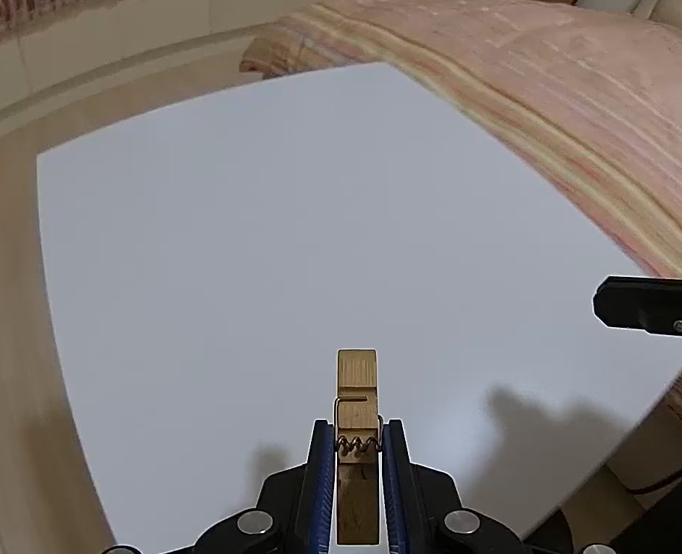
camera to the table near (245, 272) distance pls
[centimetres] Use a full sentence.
The range from the camera to the table near (245, 272) is 23.1 centimetres.

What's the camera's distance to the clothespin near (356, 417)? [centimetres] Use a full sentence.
The depth of the clothespin near (356, 417) is 12.1 centimetres.

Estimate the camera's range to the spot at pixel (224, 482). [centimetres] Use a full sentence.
The spot at pixel (224, 482) sits 16.0 centimetres from the camera.

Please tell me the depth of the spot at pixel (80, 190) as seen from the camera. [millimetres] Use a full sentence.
From where the picture was taken, the spot at pixel (80, 190) is about 270 millimetres away.

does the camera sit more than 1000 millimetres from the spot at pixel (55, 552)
No.

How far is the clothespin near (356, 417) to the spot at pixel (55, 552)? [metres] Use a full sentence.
The clothespin near (356, 417) and the spot at pixel (55, 552) are 0.694 metres apart.

